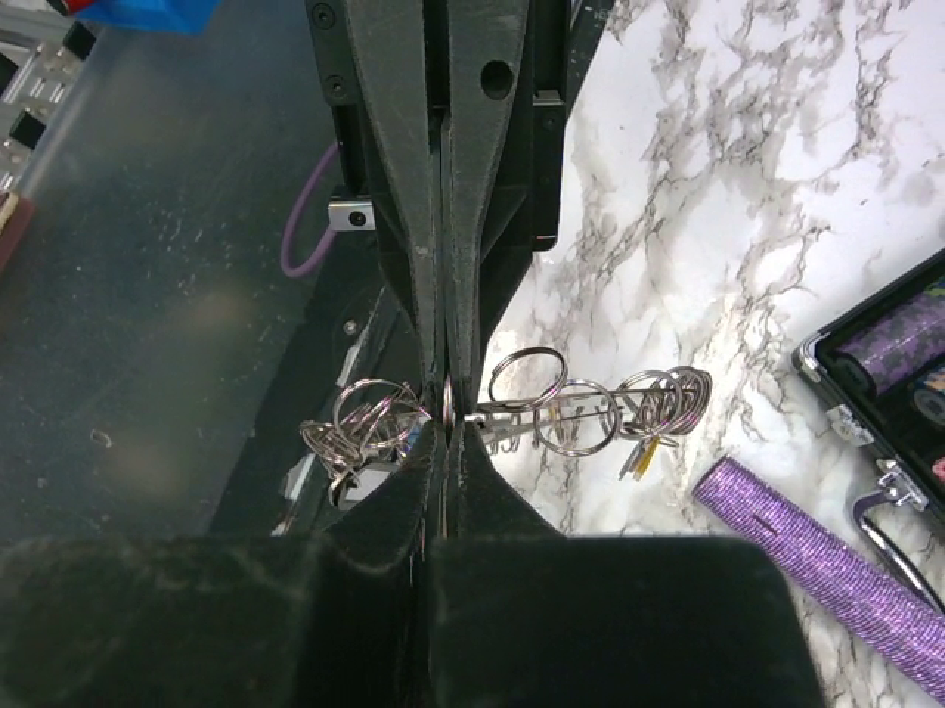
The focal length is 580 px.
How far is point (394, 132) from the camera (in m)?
0.14
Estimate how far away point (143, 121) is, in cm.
59.4
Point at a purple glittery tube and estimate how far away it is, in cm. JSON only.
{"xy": [867, 601], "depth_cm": 33.4}
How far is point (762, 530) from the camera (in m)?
0.36
